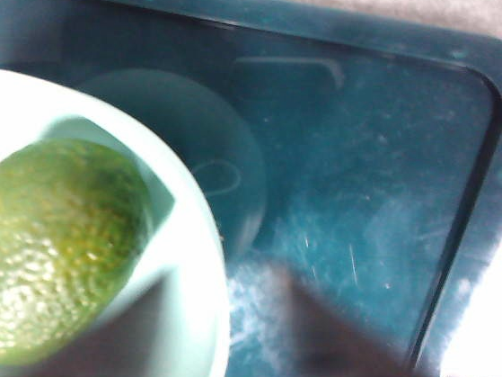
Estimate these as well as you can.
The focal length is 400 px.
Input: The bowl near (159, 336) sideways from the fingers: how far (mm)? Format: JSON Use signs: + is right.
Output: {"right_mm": -23}
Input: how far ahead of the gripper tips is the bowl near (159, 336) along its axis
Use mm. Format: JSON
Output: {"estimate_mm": 9}
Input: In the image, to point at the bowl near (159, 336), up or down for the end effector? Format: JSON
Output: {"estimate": "down"}
